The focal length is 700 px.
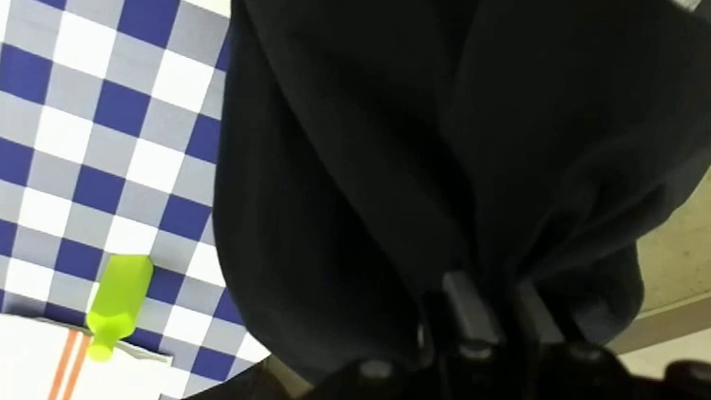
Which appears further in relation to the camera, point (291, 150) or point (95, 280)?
point (95, 280)

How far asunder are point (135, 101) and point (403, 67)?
462 mm

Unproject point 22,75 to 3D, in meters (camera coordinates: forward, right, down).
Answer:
(0.585, -0.275, -0.102)

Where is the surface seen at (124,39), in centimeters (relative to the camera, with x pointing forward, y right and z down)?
(57.1, -18.5, -12.9)

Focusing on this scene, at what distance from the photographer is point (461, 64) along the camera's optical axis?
181 mm

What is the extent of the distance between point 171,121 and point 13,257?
22.5cm

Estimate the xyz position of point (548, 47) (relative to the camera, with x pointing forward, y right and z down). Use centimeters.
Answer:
(17.4, 4.8, -3.7)

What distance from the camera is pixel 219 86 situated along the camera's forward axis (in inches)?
23.37

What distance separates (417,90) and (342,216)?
39 mm

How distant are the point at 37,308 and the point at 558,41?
672 millimetres

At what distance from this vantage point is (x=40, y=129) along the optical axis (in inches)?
24.03

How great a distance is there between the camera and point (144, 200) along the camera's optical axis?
2.127 feet

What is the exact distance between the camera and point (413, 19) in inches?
7.31

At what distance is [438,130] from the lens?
0.181m

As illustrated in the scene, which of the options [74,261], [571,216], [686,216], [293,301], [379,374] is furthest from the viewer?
[686,216]

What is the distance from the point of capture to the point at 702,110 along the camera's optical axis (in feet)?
0.538

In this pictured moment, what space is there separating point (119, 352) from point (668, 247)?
1.243 metres

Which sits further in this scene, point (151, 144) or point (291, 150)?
point (151, 144)

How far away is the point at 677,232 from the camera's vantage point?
151.1cm

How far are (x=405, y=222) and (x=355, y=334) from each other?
0.034 meters

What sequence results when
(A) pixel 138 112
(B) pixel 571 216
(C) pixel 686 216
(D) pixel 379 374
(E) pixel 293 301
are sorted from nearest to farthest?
1. (D) pixel 379 374
2. (B) pixel 571 216
3. (E) pixel 293 301
4. (A) pixel 138 112
5. (C) pixel 686 216

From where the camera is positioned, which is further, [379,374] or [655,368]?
[655,368]

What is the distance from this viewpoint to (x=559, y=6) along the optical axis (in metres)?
0.177
